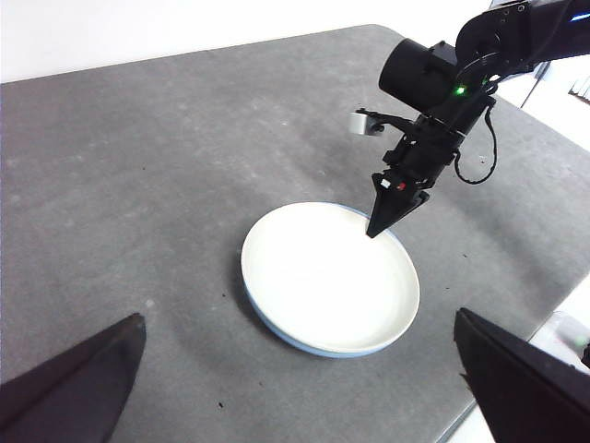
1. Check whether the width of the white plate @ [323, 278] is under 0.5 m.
yes
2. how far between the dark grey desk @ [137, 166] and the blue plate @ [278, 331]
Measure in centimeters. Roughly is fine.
roughly 33 cm
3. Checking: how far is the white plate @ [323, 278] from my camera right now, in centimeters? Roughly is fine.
roughly 50 cm
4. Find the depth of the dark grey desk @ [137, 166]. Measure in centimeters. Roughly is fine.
roughly 60 cm
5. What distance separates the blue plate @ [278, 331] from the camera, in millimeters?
roughly 430 mm
